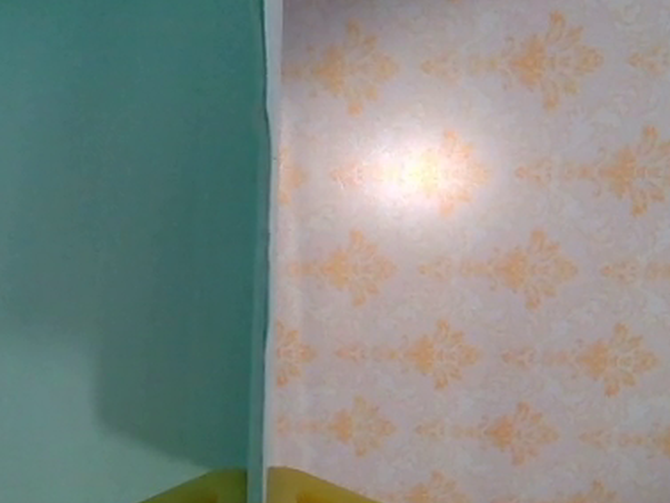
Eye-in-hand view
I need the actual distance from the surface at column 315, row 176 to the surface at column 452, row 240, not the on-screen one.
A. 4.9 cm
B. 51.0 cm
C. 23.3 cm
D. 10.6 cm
D
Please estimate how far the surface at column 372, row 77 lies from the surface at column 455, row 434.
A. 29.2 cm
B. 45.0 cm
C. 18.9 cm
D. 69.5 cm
A
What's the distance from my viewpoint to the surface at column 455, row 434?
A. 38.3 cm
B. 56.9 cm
B
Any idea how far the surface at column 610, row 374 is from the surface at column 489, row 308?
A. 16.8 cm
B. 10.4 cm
B
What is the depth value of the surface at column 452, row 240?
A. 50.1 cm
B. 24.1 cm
A
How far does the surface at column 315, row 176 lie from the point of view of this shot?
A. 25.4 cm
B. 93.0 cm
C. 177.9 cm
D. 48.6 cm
D
